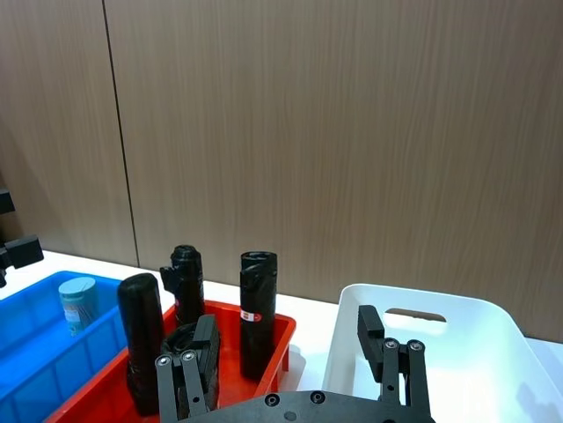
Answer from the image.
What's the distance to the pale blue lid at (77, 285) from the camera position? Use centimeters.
Approximately 50.6 centimeters

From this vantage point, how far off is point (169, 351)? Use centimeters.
Approximately 22.6 centimeters

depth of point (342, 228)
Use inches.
Approximately 22.8 inches

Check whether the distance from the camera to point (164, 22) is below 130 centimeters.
Yes

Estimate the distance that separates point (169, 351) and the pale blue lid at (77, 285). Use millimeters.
Approximately 359 millimeters

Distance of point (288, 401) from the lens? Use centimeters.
Approximately 10.6 centimeters

